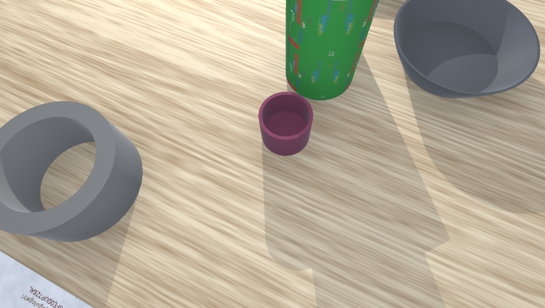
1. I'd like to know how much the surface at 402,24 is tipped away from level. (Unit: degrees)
roughly 62°
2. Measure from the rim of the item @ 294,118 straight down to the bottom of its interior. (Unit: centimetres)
roughly 2.8 cm
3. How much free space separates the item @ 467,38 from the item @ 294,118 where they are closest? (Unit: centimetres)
roughly 9.4 cm
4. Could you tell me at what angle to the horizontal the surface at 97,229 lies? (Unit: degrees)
roughly 90°
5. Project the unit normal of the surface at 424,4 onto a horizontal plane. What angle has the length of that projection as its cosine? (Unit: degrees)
roughly 27°
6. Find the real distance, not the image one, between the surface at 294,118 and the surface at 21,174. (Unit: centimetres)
roughly 23.3 cm
